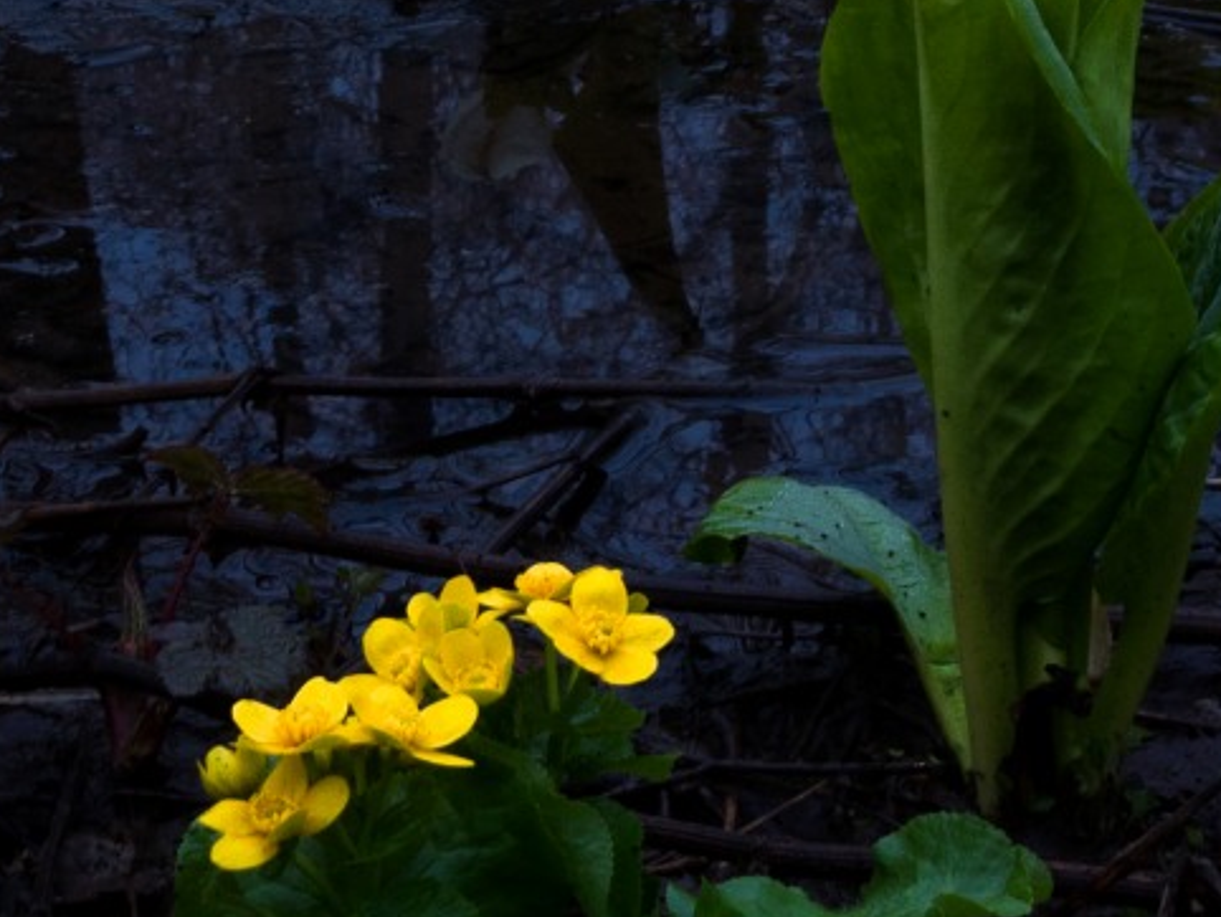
Longest visible extent of the yellow flower cluster?
1: 4.4 cm
2: 8.8 cm
=> 2: 8.8 cm
What's the camera depth reading for the yellow flower cluster?
1: 26.7 cm
2: 58.2 cm
=> 2: 58.2 cm
